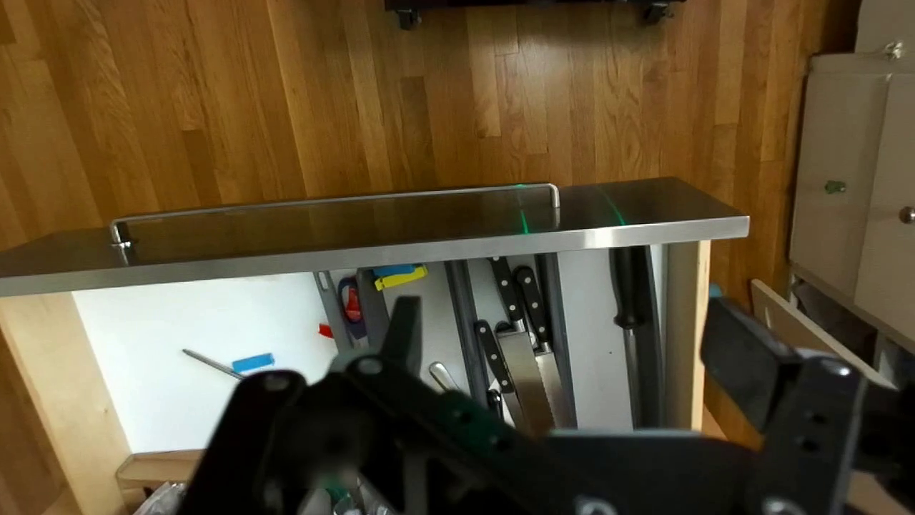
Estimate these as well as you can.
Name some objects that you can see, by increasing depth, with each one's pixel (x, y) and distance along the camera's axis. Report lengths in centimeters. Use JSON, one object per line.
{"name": "black handled knife", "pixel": [622, 260], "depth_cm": 60.2}
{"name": "yellow and blue clip", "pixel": [392, 276], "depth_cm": 60.9}
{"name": "black handled knife", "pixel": [502, 272], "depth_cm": 61.2}
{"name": "black handled knife", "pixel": [535, 309], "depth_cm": 62.6}
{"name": "black handled knife", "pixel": [486, 337], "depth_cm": 64.5}
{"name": "open kitchen drawer", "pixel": [95, 324], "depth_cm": 68.2}
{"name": "white cabinet", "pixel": [843, 121], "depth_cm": 108.2}
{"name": "open kitchen drawer", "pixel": [792, 327], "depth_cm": 115.6}

